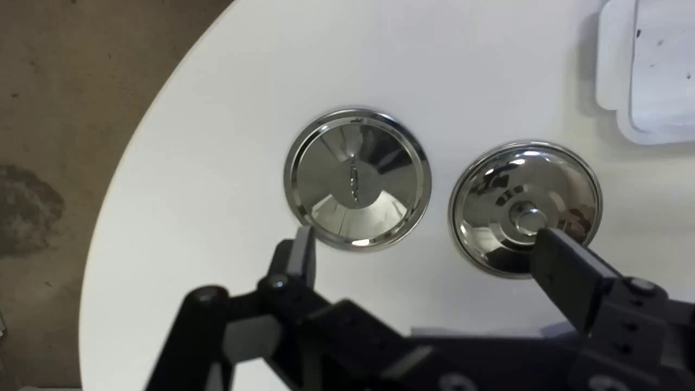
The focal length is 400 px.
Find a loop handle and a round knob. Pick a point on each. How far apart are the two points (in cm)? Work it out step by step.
Loop handle: pixel (354, 181), depth ~ 27.8 cm
Round knob: pixel (531, 220), depth ~ 26.8 cm
Gap in the image plane ~ 12.2 cm
Depth gap = 27.8 - 26.8 = 1.0 cm
Total distance = sqrt(gap in the image plane**2 + depth gap**2) = sqrt(12.2**2 + 1.0**2) = 12.2 cm
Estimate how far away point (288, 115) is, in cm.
27.2
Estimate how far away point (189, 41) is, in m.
1.139
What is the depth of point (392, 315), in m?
0.307
